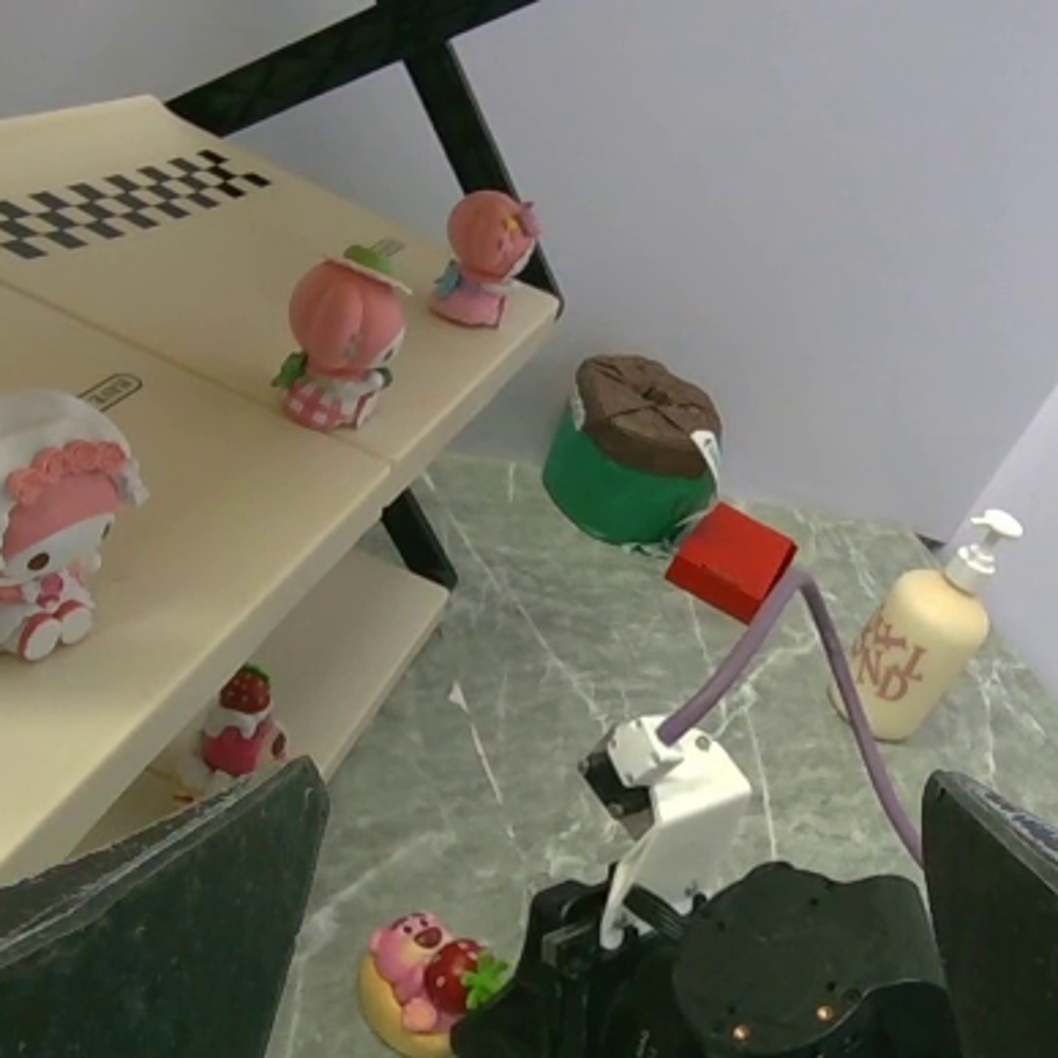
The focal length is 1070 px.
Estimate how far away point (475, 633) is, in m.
0.71
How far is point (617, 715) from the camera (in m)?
0.71
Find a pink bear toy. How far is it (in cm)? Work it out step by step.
Pixel: (344, 312)
Opposite edges: (292, 329), (397, 349)
Span in the image = √((397 - 292)² + (349 - 329)²) = 107 px
Actual span ≈ 3.5 cm
Depth = focal length · actual span / span in the image = 1070 · 3.5 / 107 = 35.0 cm
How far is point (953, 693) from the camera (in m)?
0.93
